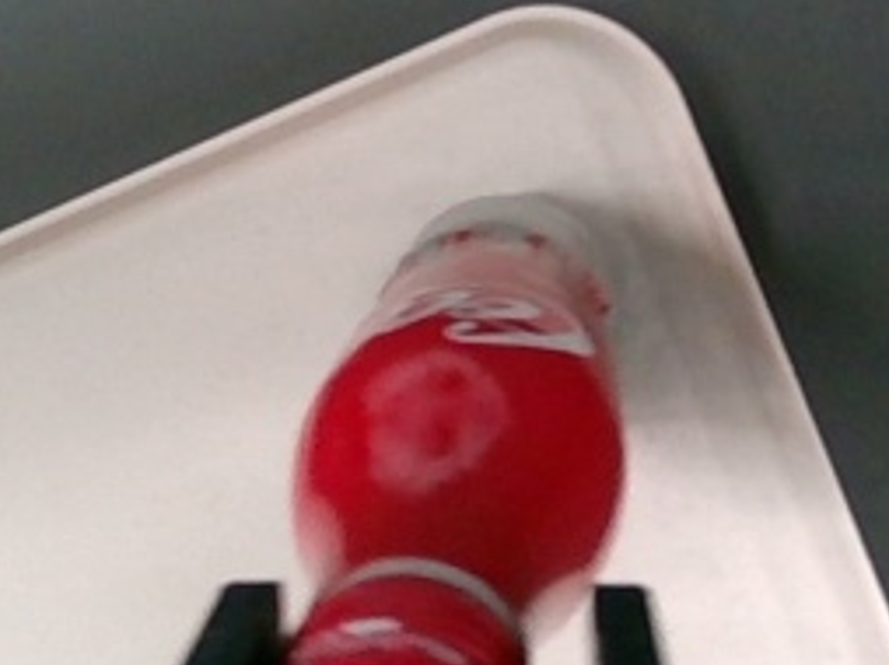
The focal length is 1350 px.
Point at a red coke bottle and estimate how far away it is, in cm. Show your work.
Pixel: (460, 453)
Opposite edges: (297, 505), (566, 604)
Apparent span = √((566 - 297)² + (604 - 505)²) = 287 px
Real span ≈ 3.9 cm
Depth = focal length × real span / apparent span = 1350 × 3.9 / 287 = 18.3 cm
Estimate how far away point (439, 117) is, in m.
0.319
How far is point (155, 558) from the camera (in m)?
0.332
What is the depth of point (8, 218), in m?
0.341
